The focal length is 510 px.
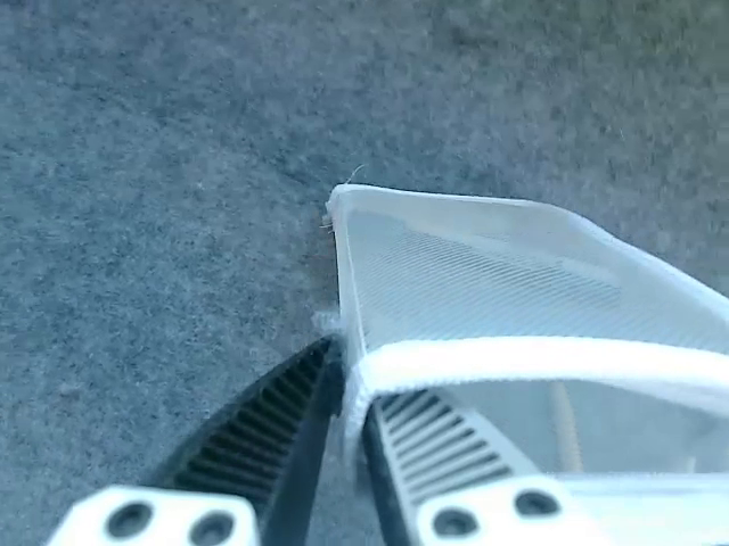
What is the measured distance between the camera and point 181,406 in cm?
28.9

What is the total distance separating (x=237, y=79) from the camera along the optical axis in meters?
0.305

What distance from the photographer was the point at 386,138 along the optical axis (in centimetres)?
30.2

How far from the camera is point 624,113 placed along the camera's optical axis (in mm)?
305

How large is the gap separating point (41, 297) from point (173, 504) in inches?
10.59

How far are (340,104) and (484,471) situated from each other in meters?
0.258

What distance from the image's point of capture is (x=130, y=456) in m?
0.286

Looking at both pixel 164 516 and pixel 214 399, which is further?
pixel 214 399

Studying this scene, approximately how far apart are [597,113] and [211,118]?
0.227 m

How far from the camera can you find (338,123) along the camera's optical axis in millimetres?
303

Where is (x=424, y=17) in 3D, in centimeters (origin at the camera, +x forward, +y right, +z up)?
(30.8, 3.6, 15.3)

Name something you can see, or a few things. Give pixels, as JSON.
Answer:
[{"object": "pouch", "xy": [501, 286]}]

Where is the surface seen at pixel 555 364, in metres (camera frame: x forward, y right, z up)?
(0.104, 0.038, -0.018)

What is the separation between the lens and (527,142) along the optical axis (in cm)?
30.2

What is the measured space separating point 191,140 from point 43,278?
4.53 inches

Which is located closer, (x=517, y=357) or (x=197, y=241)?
(x=517, y=357)

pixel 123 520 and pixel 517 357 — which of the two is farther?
pixel 517 357

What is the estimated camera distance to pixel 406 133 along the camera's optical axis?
30.2 cm
